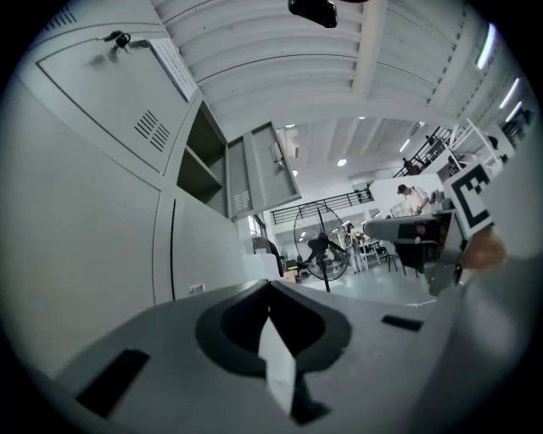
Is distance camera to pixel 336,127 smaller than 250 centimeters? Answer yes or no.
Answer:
no
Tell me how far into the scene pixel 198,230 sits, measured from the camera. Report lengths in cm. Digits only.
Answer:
24.0
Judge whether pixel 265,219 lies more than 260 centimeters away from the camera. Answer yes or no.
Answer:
yes
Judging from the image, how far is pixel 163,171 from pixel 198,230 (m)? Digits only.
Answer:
0.131
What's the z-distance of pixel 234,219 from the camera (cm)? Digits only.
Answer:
43.3
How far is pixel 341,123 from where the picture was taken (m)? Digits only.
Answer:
3.839
